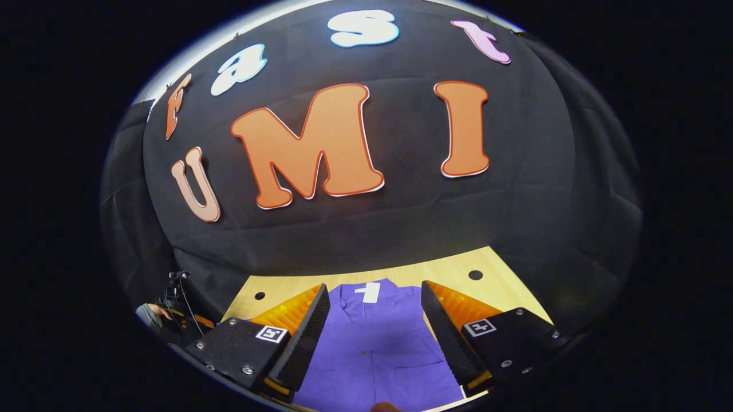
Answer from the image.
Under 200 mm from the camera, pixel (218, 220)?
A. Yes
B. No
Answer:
B.
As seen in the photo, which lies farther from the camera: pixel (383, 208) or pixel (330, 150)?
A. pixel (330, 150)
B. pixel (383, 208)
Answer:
B.
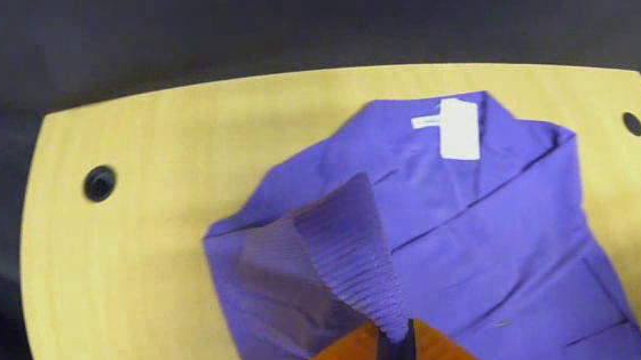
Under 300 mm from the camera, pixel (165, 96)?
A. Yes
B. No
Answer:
B.
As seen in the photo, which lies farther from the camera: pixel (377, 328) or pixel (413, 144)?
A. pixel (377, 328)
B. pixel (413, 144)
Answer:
B.
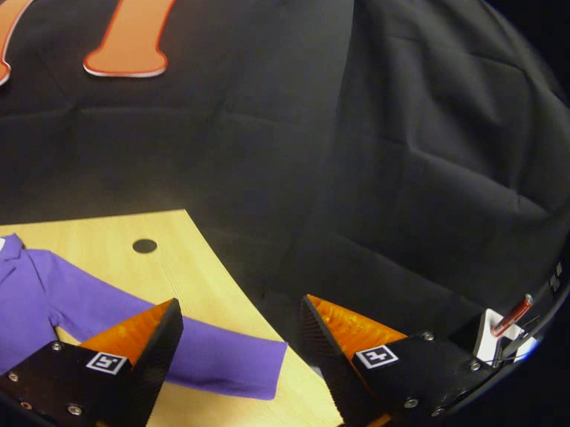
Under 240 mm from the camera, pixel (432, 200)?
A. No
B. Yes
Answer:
A.
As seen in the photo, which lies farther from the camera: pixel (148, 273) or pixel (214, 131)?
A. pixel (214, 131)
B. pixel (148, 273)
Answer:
A.
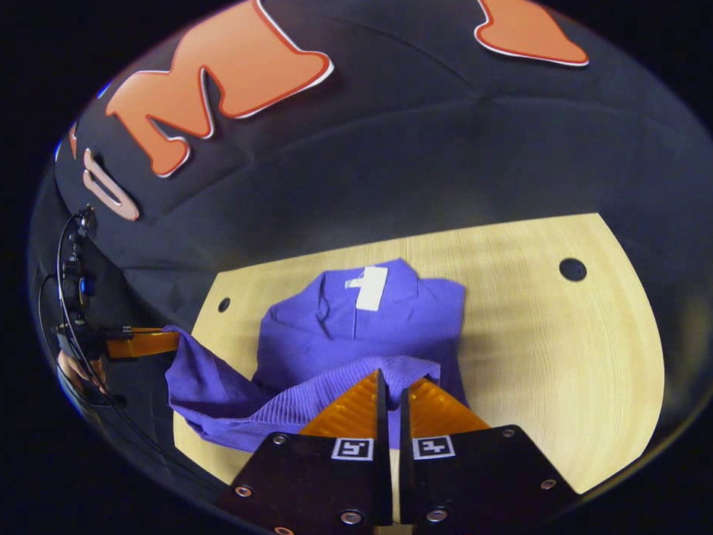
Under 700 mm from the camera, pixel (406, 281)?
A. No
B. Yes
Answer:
B.
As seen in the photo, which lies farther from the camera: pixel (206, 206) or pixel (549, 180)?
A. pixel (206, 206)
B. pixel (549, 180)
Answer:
A.
